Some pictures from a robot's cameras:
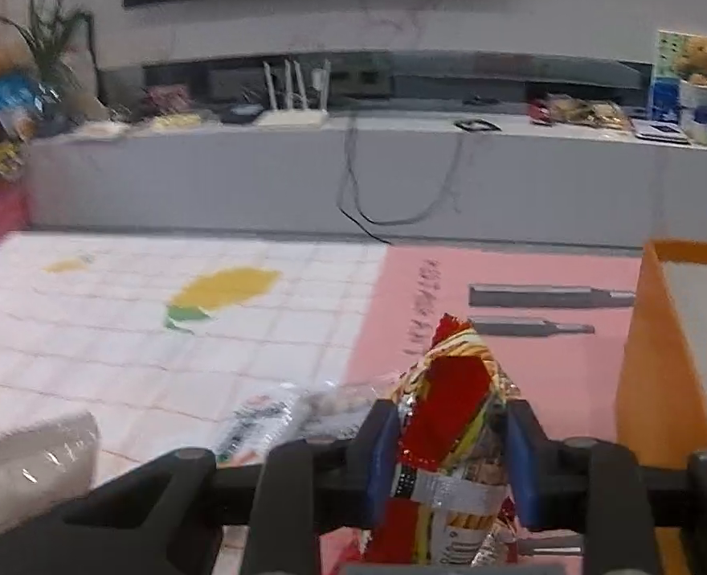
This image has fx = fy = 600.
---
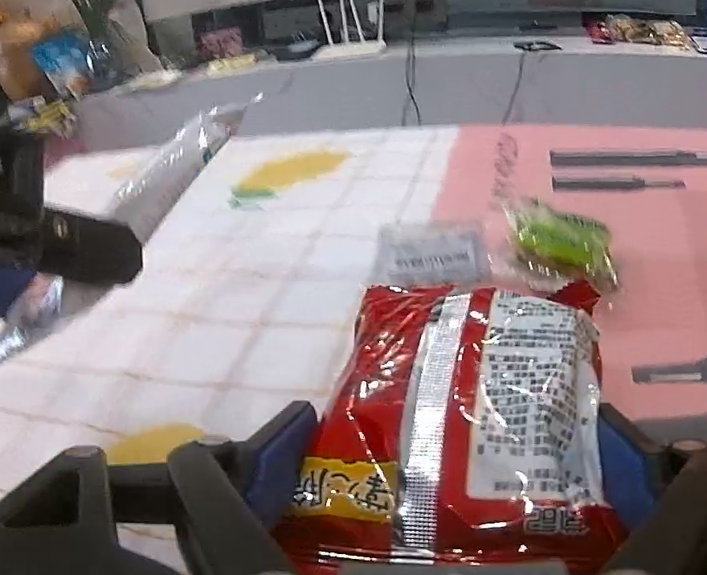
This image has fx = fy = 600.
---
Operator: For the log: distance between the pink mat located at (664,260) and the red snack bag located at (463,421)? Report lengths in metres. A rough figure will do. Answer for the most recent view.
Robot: 0.24
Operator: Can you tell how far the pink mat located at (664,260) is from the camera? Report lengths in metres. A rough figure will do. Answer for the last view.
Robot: 0.30
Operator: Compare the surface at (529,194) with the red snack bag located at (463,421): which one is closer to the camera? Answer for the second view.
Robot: red snack bag located at (463,421)
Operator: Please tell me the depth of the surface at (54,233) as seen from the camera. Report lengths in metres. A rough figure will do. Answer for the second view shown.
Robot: 0.13
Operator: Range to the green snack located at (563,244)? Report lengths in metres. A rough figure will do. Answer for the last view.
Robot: 0.26
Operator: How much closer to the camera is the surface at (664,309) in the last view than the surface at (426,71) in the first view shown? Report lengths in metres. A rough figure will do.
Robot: 1.40
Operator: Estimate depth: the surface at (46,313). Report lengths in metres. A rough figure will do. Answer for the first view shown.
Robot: 0.50
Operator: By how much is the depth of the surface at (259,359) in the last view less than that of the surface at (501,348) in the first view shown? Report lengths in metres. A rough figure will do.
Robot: 0.14
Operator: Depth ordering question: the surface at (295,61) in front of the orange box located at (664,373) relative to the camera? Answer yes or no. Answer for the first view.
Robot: No.
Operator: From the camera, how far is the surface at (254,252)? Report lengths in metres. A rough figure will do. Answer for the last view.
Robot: 0.38
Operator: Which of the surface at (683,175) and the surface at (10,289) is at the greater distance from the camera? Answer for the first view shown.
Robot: surface at (683,175)
